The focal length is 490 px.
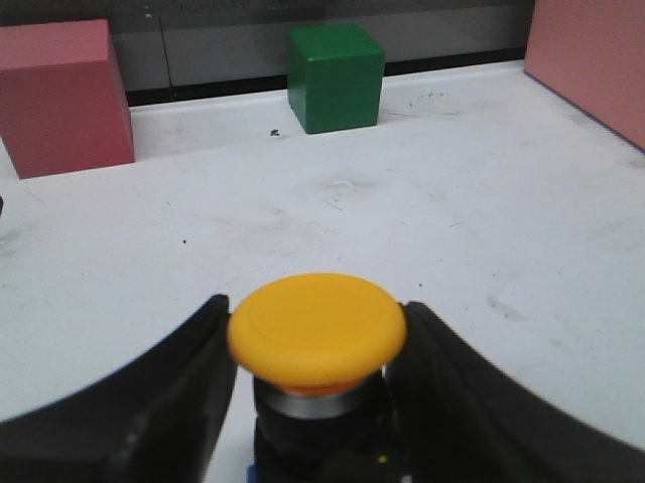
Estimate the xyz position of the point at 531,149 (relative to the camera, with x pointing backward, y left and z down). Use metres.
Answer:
(-0.308, -0.129, -0.043)

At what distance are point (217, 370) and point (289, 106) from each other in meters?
0.263

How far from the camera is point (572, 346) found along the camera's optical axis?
0.197m

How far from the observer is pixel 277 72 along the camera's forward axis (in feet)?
1.182

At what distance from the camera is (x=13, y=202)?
0.829 feet

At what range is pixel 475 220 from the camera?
0.835ft

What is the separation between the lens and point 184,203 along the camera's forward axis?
25.7cm

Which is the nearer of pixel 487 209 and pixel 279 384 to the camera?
pixel 279 384

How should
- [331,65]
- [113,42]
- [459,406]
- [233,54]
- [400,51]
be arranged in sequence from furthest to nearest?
1. [400,51]
2. [233,54]
3. [113,42]
4. [331,65]
5. [459,406]

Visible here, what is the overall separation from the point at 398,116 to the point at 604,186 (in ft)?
0.432

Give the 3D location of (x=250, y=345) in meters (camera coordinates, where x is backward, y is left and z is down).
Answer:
(-0.098, 0.014, 0.025)

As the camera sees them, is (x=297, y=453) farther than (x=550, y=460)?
Yes

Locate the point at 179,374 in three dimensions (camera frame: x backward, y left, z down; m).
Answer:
(-0.083, 0.024, 0.026)

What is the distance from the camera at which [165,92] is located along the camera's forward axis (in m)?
0.344

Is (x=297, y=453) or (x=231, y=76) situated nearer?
(x=297, y=453)

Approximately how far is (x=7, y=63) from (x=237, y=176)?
12.0 cm

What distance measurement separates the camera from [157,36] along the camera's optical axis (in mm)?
316

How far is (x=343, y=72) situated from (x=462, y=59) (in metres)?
0.155

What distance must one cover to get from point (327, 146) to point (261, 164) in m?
0.044

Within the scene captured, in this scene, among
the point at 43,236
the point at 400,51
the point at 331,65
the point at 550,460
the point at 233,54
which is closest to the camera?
the point at 550,460

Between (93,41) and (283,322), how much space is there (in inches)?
8.75

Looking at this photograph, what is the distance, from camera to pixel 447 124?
1.084 ft

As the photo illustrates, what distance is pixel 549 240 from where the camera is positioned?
24.5 cm
